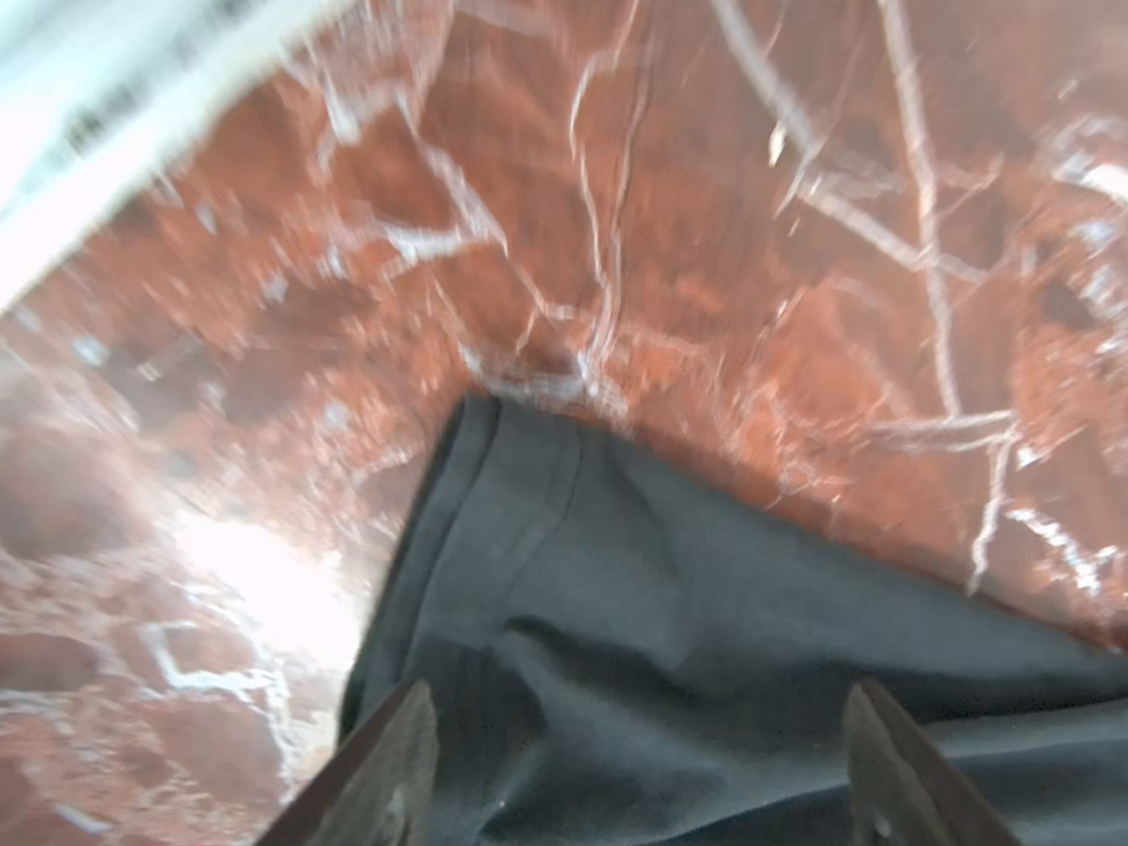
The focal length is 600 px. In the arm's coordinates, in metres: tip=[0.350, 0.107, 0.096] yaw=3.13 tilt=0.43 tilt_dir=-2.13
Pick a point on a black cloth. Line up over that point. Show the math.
Black cloth: at (640, 638)
Going straight down, the gripper lands at: (572, 534)
Error right in the picture ≈ 0.020 m
Error up in the picture ≈ -0.034 m
Picture right, in the arm's axes = (cos(yaw), sin(yaw)) = (cos(3.13), sin(3.13)) = (-1.000, 0.012)
Picture up, in the arm's axes = (-sin(yaw), cos(yaw)) = (-0.012, -1.000)
Move = error right × picture right + error up × picture up = 0.020 × (-1.000, 0.012) + (-0.034) × (-0.012, -1.000) = (-0.020, 0.034) m
Goal = tip + move = (0.350, 0.107) + (-0.020, 0.034) = (0.330, 0.141) m
Length of the move = √((-0.020)² + 0.034²) = 0.039 m
Lined up before the move (within 0.02 m)? 0.039 ≥ 0.02, so no
